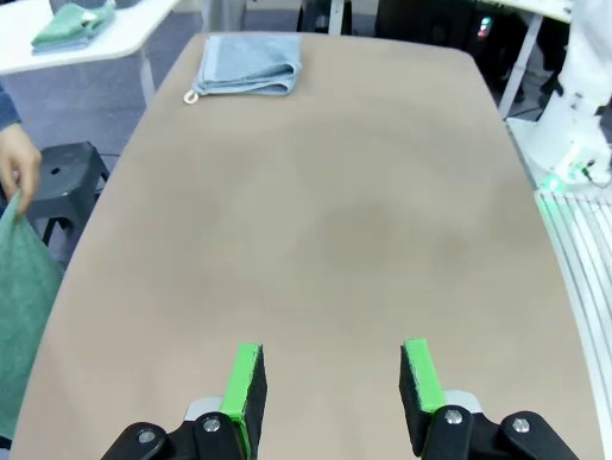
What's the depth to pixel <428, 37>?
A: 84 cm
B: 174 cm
B

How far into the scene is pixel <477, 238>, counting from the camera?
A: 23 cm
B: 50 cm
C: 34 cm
B

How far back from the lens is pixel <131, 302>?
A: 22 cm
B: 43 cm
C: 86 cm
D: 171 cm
B

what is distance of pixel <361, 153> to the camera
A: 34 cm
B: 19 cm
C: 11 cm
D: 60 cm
D

